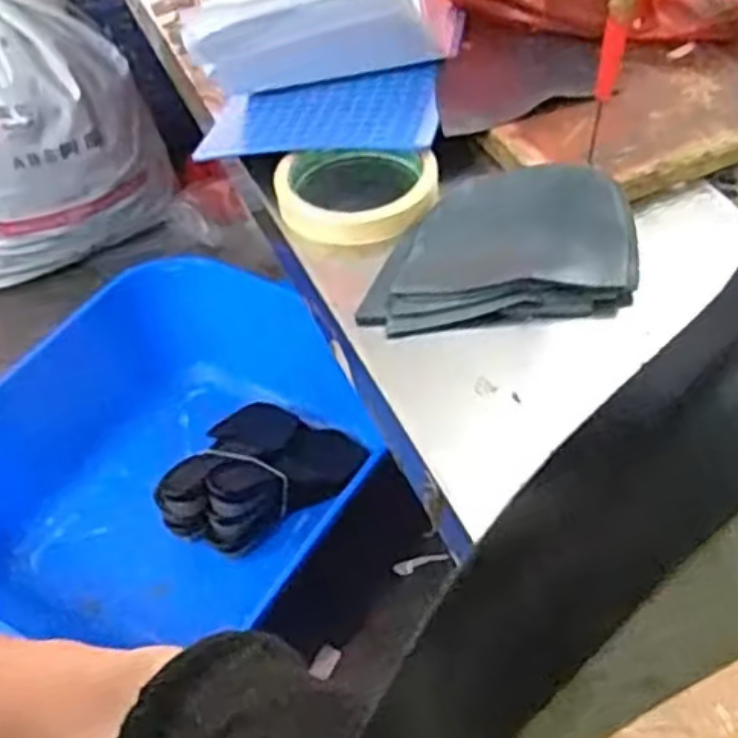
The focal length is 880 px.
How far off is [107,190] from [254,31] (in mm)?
1066

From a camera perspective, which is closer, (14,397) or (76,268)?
(14,397)

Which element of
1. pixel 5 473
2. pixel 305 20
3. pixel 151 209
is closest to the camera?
pixel 305 20

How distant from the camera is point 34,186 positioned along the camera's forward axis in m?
1.441

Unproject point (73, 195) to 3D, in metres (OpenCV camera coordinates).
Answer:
(-0.475, -0.275, 1.490)

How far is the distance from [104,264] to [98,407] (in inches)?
15.07

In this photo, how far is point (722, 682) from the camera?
31.0cm

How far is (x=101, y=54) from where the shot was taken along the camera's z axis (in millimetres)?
1437

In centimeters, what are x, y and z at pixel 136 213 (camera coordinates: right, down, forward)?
(-41.5, -27.3, 164.3)

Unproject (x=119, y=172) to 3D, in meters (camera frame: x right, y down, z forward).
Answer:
(-0.405, -0.315, 1.505)

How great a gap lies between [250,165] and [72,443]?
0.921 m

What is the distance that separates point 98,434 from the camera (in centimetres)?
136.2

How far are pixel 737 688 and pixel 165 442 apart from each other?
45.65 inches

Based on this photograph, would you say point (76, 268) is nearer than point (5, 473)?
No

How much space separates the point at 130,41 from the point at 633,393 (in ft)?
5.747

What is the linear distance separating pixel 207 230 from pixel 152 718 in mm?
1518

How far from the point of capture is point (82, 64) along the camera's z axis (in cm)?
141.6

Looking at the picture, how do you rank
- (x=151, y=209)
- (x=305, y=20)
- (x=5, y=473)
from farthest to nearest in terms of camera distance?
1. (x=151, y=209)
2. (x=5, y=473)
3. (x=305, y=20)

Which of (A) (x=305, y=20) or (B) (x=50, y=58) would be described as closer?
(A) (x=305, y=20)

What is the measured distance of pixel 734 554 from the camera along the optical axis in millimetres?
114

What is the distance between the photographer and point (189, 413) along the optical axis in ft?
4.568

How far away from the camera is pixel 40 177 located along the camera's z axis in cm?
143.7

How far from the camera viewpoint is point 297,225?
52.1 centimetres
